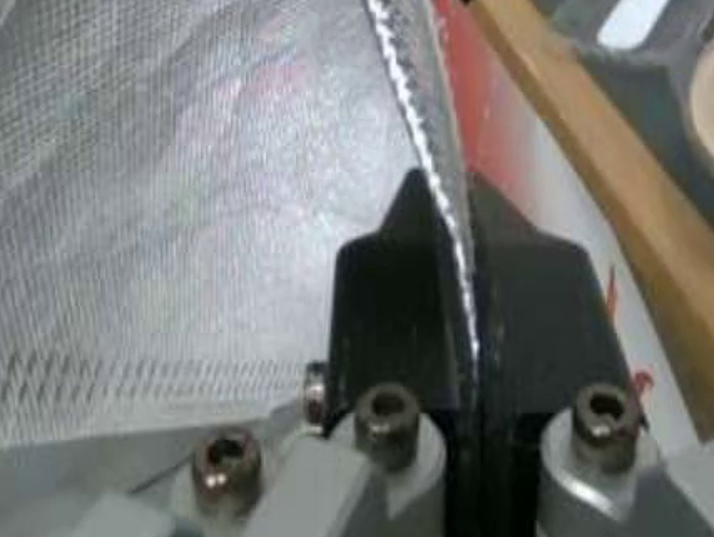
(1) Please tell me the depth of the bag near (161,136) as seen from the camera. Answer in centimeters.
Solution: Maybe 16.9 centimeters.
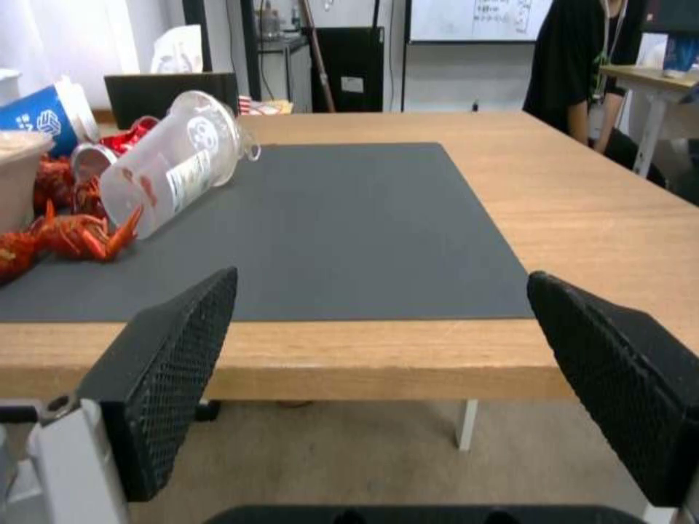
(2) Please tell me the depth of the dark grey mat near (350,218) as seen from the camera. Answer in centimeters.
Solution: Maybe 34.8 centimeters.
